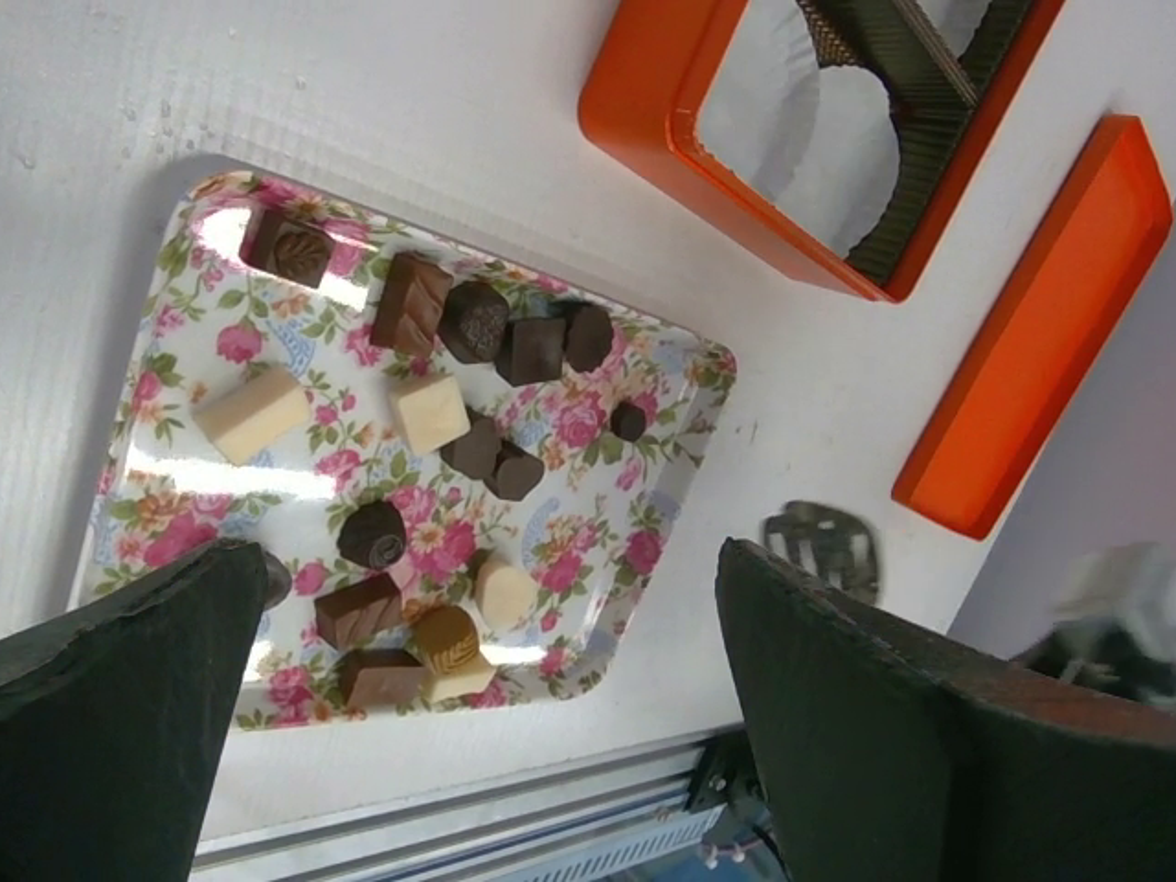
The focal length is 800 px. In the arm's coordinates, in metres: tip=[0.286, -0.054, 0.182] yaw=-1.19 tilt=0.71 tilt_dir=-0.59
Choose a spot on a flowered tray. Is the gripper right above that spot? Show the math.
Flowered tray: pixel (234, 322)
Going straight down, the gripper lands at: (208, 312)
Offset right in the image ~ 0.009 m
Offset up in the image ~ -0.006 m
Image right, in the arm's axes = (cos(yaw), sin(yaw)) = (cos(-1.19), sin(-1.19)) = (0.372, -0.928)
Image up, in the arm's axes = (-sin(yaw), cos(yaw)) = (0.928, 0.372)
Move = offset right * image right + offset up * image up = 0.009 * (0.372, -0.928) + (-0.006) * (0.928, 0.372) = (-0.002, -0.011) m
Target = tip + move = (0.286, -0.054) + (-0.002, -0.011) = (0.284, -0.065) m
Length of the move = sqrt((-0.002)**2 + (-0.011)**2) = 0.011 m
Lined up (within 0.02 m)? 0.011 < 0.02, so yes
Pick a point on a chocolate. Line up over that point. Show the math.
Chocolate: pixel (418, 283)
Going straight down, the gripper lands at: (208, 312)
Offset right in the image ~ 0.074 m
Offset up in the image ~ 0.001 m
Image right, in the arm's axes = (cos(yaw), sin(yaw)) = (cos(-1.19), sin(-1.19)) = (0.372, -0.928)
Image up, in the arm's axes = (-sin(yaw), cos(yaw)) = (0.928, 0.372)
Move = offset right * image right + offset up * image up = 0.074 * (0.372, -0.928) + 0.001 * (0.928, 0.372) = (0.028, -0.068) m
Target = tip + move = (0.286, -0.054) + (0.028, -0.068) = (0.314, -0.122) m
Length of the move = sqrt(0.028**2 + (-0.068)**2) = 0.074 m
Lined up before moving (within 0.02 m)? 0.074 >= 0.02, so no
